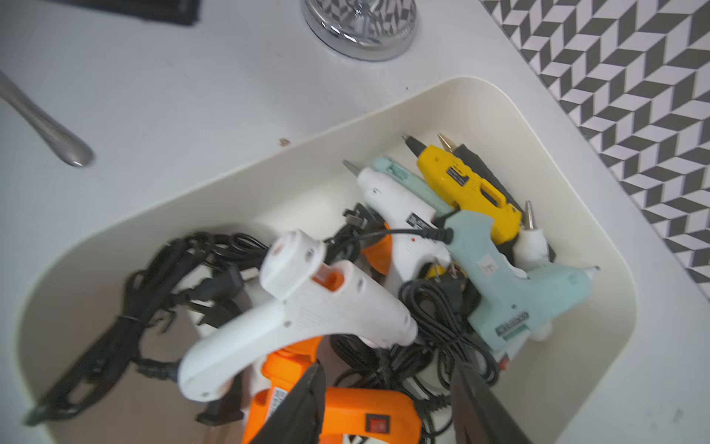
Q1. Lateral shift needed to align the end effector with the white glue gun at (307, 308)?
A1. left 3.2 cm

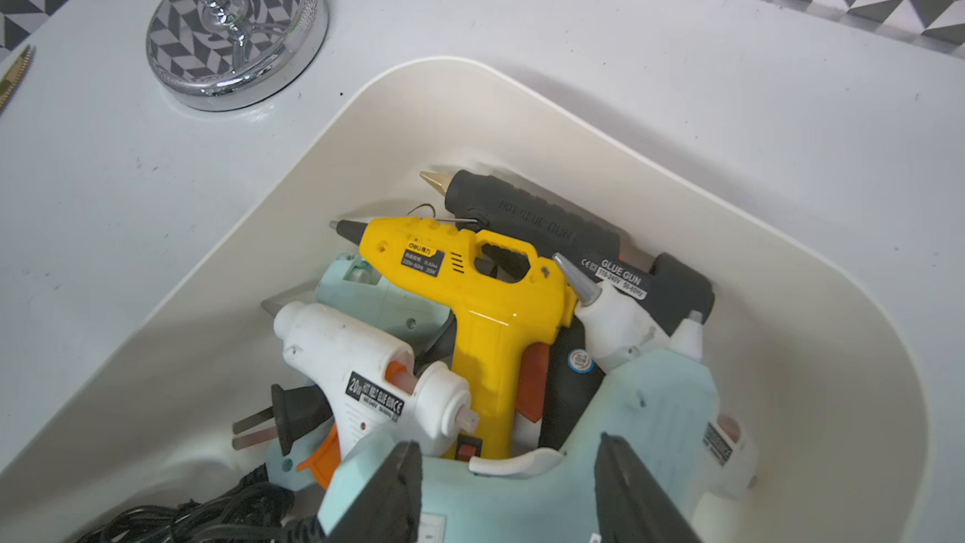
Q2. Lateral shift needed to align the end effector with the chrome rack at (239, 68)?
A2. left 18.7 cm

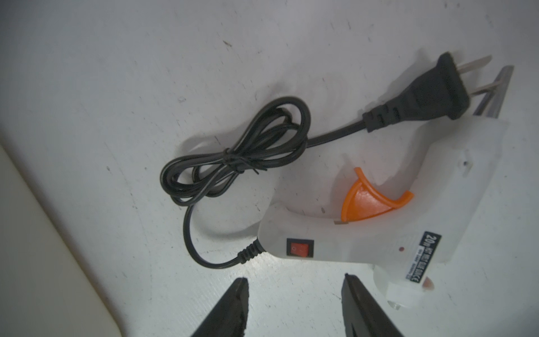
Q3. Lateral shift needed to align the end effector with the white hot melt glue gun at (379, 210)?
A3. right 6.0 cm

